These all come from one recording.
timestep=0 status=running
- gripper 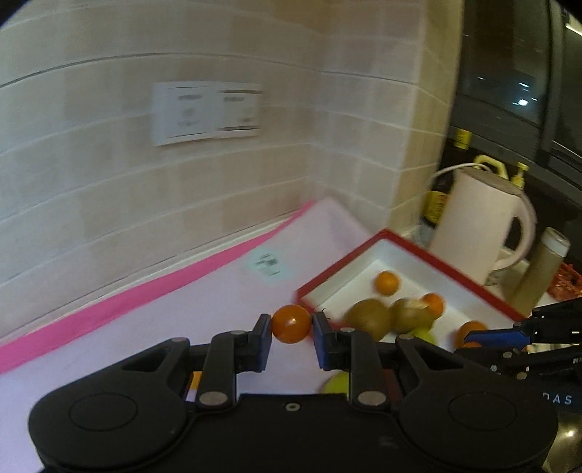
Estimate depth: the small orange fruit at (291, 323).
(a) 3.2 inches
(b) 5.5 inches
(b) 5.5 inches
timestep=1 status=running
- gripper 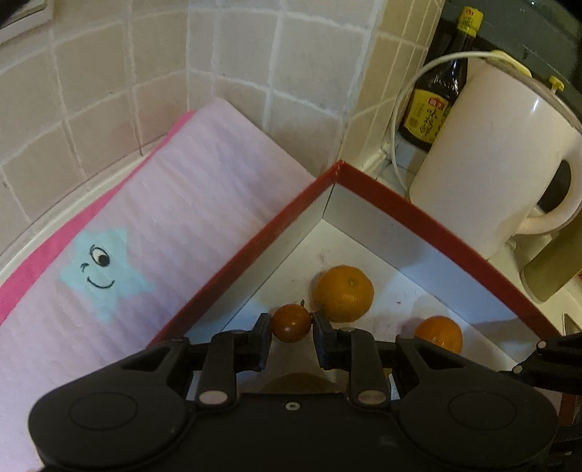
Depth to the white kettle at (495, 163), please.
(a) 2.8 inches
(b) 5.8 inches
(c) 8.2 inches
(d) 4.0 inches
(c) 8.2 inches
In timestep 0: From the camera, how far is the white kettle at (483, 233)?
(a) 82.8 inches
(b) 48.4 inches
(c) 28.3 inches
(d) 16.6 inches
(d) 16.6 inches
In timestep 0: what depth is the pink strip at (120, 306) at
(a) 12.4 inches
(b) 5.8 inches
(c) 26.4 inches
(a) 12.4 inches
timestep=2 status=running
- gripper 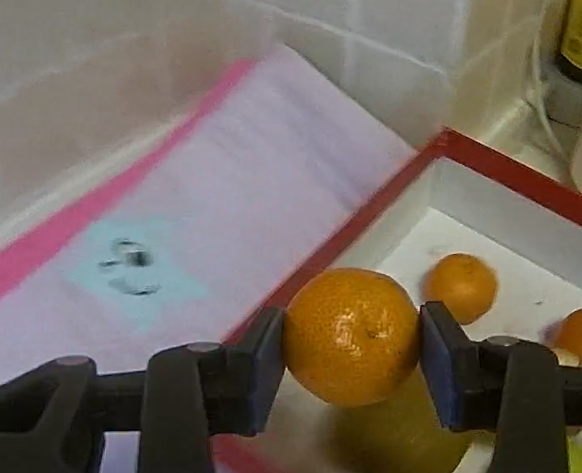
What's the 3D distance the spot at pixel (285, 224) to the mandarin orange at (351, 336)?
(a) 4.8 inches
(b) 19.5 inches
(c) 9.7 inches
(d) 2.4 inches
(c) 9.7 inches
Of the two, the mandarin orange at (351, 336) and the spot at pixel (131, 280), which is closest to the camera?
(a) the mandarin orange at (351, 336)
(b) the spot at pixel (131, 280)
(a) the mandarin orange at (351, 336)
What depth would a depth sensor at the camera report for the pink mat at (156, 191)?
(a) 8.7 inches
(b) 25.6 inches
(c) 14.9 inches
(c) 14.9 inches
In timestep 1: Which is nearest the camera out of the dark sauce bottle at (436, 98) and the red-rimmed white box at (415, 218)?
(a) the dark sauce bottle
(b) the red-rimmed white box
(b) the red-rimmed white box
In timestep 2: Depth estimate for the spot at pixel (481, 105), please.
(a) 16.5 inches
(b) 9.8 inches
(a) 16.5 inches
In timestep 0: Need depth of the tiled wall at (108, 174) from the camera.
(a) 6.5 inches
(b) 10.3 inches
(b) 10.3 inches
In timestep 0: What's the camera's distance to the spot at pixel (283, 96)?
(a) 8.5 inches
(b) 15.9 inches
(b) 15.9 inches
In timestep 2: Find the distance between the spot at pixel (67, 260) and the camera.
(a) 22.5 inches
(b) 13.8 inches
(b) 13.8 inches
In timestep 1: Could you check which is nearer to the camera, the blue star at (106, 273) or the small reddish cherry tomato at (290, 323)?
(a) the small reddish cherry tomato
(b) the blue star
(a) the small reddish cherry tomato
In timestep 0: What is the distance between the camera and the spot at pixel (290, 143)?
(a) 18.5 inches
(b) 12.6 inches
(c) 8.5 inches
(a) 18.5 inches
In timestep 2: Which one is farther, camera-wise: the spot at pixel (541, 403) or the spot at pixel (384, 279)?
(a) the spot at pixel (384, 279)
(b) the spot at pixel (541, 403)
(a) the spot at pixel (384, 279)
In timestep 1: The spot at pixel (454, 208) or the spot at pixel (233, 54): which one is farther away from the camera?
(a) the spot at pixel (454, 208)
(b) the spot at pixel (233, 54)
(a) the spot at pixel (454, 208)
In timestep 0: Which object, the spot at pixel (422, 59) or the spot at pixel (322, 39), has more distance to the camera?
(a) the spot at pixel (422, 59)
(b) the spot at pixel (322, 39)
(b) the spot at pixel (322, 39)
